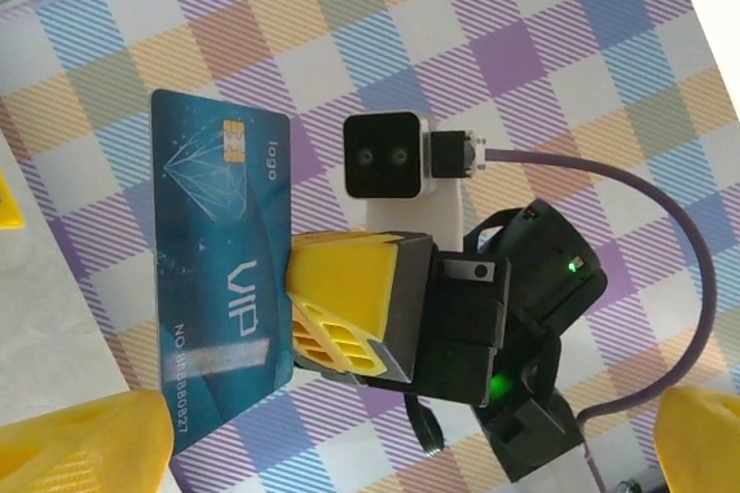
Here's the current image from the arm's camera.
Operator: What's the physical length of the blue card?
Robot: Roughly 8.4 cm
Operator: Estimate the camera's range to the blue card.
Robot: Roughly 12.8 cm
